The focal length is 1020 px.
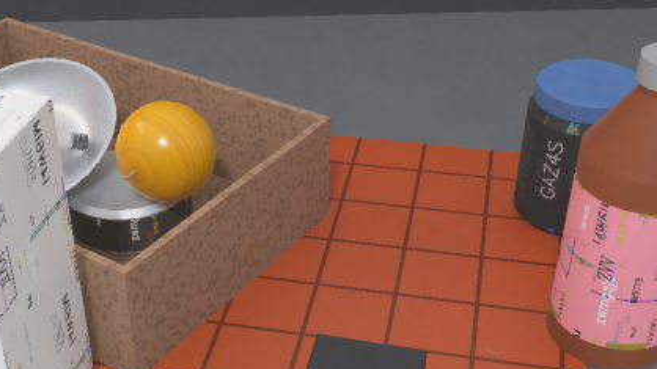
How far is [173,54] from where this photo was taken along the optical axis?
3.022 feet

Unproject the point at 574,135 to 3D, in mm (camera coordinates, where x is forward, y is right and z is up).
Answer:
(639, 148, 29)

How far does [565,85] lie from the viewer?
65.0cm

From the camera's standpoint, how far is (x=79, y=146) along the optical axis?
0.665m

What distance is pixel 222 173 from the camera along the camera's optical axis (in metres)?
0.732

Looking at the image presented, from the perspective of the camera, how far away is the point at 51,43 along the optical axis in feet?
2.527

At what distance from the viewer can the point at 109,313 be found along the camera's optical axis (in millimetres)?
542

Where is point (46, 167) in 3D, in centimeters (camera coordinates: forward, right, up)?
(46.6, -13.1, 0.8)

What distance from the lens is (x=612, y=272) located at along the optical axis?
546 millimetres

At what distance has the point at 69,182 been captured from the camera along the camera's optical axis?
2.141 ft

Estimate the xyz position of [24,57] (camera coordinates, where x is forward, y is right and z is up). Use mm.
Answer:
(796, -240, 101)

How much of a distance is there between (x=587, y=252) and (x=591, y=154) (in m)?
0.054

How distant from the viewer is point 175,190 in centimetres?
61.6
